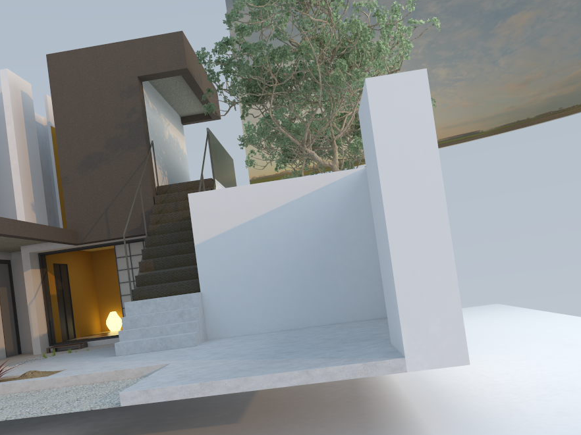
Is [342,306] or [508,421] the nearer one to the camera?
[508,421]

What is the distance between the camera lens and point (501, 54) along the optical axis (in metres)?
20.4

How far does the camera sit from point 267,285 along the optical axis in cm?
866

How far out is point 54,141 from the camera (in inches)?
532

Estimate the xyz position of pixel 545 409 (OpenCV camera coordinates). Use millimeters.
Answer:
(2336, 1754, 5276)

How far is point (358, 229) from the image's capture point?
8.67m

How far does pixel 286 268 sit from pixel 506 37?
1537 cm

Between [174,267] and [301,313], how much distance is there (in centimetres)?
233

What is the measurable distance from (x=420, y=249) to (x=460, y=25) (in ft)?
61.3

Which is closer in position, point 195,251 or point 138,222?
point 195,251

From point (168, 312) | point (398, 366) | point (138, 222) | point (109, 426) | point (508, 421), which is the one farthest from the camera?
point (138, 222)

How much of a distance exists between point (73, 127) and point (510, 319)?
9917 mm

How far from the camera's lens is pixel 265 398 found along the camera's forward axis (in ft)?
24.3

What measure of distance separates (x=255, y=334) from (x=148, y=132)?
5088 millimetres

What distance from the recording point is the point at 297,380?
4556mm

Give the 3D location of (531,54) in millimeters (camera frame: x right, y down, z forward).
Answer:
(7919, -5313, 19826)

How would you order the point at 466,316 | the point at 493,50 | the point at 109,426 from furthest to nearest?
the point at 493,50, the point at 466,316, the point at 109,426

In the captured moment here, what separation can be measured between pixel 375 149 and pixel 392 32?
669 cm

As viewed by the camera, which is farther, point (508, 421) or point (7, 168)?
point (7, 168)

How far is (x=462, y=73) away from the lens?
69.3 ft

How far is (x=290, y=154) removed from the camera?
56.3ft

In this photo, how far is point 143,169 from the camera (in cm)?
1072

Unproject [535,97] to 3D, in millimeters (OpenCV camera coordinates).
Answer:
(8053, -3933, 19732)
